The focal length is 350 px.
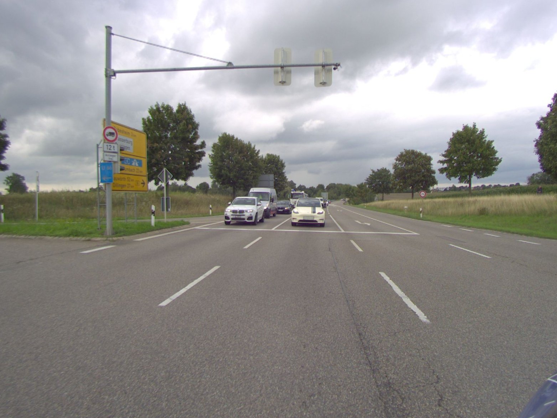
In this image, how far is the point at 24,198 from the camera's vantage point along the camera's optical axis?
2753cm

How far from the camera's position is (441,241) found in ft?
44.0

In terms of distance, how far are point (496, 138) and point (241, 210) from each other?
3793cm

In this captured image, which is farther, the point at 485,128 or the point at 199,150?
the point at 485,128

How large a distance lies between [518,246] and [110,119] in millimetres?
15293

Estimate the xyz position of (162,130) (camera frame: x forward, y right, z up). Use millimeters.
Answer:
(37240, -12313, 7988)

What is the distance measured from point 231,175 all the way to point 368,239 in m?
40.1

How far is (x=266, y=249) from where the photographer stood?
10215 mm

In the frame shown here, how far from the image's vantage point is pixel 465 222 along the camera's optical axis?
82.4ft

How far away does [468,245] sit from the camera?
12.2m

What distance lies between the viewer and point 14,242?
36.5ft

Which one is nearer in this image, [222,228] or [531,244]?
[531,244]

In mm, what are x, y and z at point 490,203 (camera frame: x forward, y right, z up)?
(29519, 17621, 412)

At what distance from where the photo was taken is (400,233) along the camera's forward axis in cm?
1612

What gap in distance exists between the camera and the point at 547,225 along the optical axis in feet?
66.1

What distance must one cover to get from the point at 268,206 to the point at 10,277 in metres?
21.8

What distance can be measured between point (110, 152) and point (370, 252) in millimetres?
9959

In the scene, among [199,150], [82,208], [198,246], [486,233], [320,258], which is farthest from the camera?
[199,150]

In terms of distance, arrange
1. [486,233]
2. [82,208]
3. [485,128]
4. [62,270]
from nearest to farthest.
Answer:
[62,270] < [486,233] < [82,208] < [485,128]

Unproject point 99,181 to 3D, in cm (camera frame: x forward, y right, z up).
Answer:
(1307, -668, 99)

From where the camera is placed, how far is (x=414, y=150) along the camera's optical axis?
6575 centimetres

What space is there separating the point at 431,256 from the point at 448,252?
3.59 feet

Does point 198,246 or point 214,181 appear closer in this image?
point 198,246
